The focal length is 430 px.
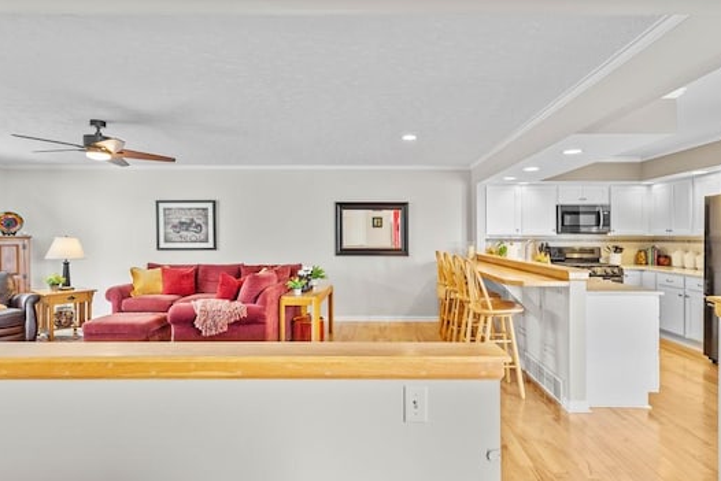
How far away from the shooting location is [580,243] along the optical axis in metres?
6.23

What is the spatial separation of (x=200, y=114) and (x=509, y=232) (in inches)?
171

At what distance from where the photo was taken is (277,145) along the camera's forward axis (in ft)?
16.5

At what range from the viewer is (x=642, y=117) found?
9.82ft

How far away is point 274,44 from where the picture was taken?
7.71ft

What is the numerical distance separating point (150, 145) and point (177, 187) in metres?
1.67

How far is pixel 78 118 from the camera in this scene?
394 centimetres

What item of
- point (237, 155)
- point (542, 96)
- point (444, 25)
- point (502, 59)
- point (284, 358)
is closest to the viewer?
point (284, 358)

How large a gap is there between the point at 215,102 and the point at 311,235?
11.1 feet

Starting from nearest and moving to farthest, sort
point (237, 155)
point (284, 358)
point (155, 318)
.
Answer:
point (284, 358)
point (155, 318)
point (237, 155)

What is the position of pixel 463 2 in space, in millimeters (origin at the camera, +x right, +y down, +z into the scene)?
(341, -780, 1391)

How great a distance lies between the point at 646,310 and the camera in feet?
10.7

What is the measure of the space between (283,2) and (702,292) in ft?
17.1

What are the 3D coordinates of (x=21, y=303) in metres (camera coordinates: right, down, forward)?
(-3.62, 0.67, 4.95)

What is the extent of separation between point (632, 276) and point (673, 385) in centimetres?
242

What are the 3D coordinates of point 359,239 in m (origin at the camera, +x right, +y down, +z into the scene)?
(0.01, -0.02, 6.57)

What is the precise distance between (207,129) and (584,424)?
4094 mm

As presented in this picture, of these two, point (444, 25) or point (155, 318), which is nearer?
point (444, 25)

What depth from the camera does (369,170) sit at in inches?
257

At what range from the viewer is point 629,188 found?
5888mm

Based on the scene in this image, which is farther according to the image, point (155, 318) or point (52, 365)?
point (155, 318)

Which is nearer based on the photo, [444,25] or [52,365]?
[52,365]

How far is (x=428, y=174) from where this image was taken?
649cm
